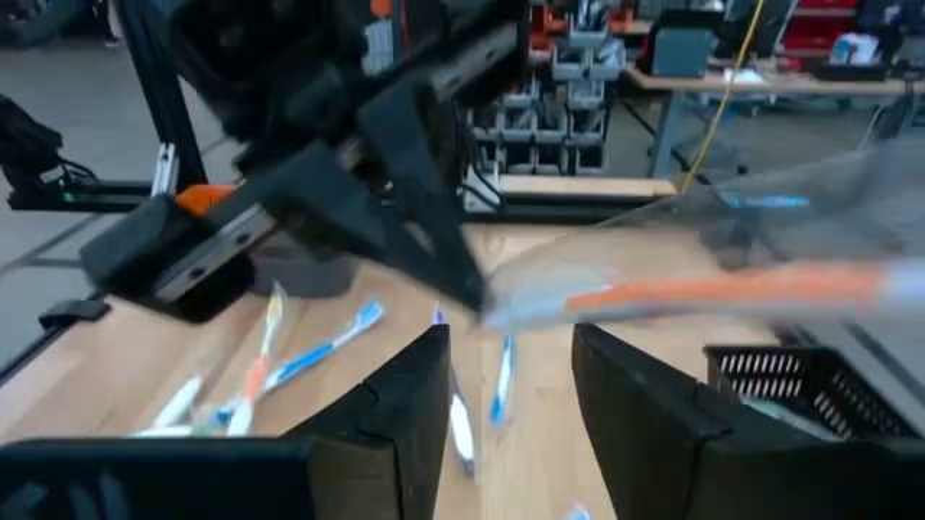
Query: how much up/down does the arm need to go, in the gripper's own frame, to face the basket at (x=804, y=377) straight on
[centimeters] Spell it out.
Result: Down seventeen centimetres
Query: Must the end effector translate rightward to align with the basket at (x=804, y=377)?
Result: Yes
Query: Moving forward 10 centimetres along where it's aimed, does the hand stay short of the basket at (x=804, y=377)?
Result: Yes
